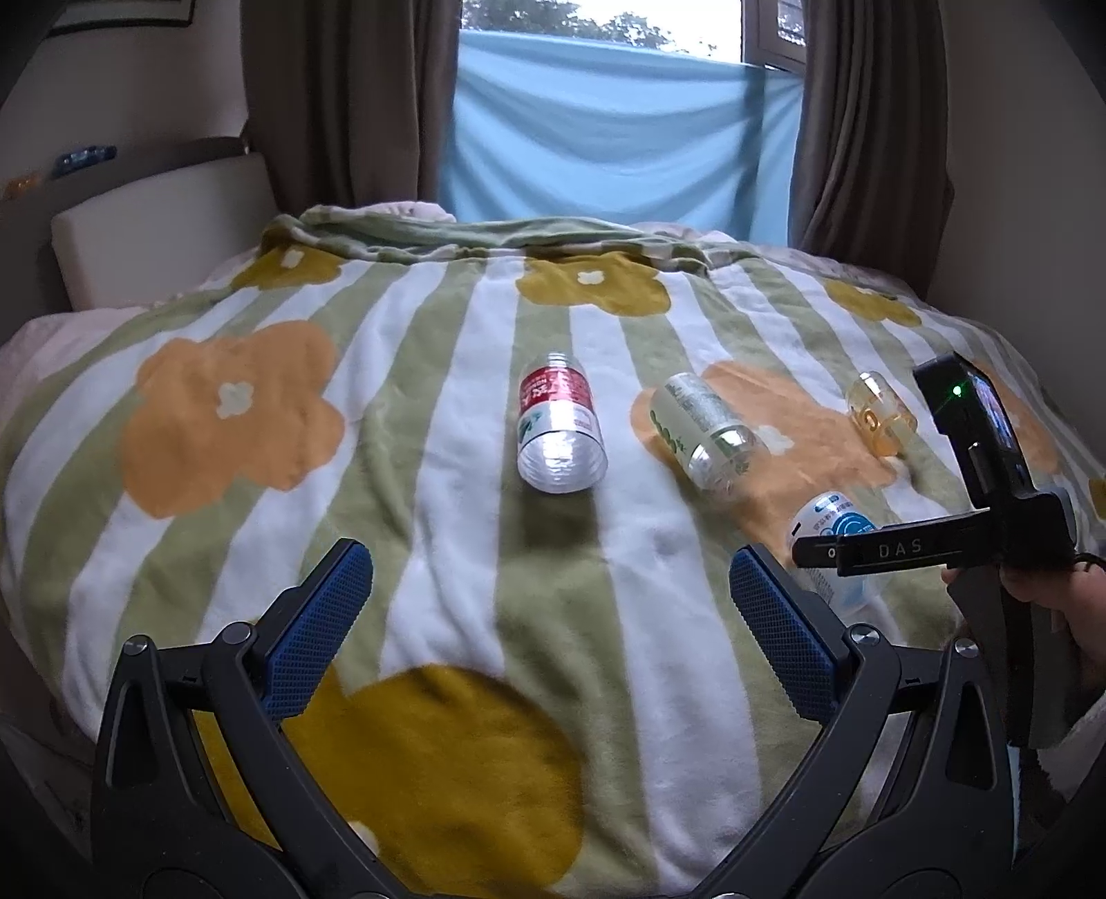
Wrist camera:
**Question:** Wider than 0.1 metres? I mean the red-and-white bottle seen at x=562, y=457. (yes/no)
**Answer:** No

